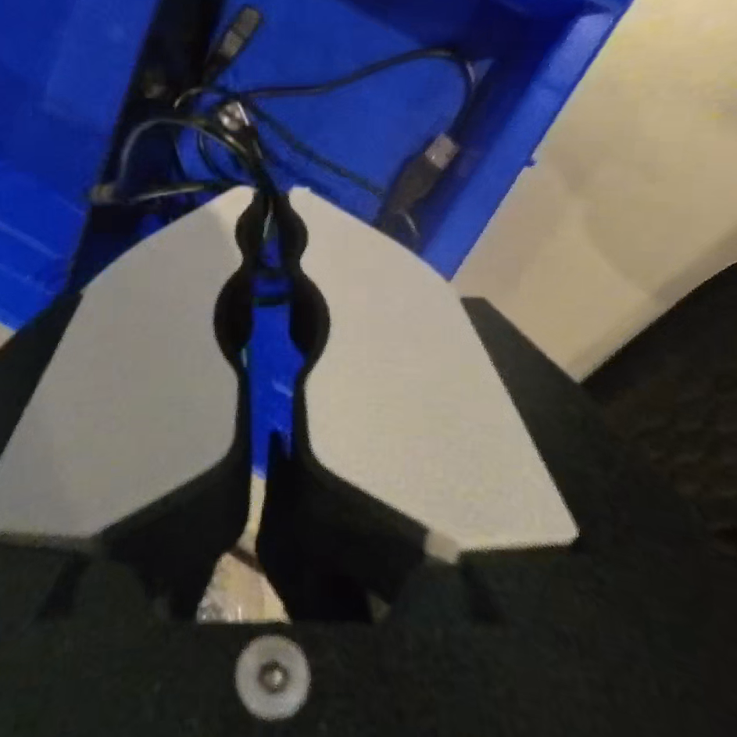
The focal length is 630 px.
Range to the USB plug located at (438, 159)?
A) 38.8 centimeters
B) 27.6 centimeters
B)

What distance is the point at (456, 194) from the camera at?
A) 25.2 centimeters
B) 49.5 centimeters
A)

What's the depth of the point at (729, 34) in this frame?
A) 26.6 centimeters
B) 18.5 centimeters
A)

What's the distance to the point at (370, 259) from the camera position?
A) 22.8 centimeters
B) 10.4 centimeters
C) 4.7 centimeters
B)

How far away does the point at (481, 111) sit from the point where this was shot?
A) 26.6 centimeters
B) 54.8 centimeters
A)

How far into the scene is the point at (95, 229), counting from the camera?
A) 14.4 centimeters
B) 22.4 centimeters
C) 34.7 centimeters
B)

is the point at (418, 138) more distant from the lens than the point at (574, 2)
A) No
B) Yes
B)

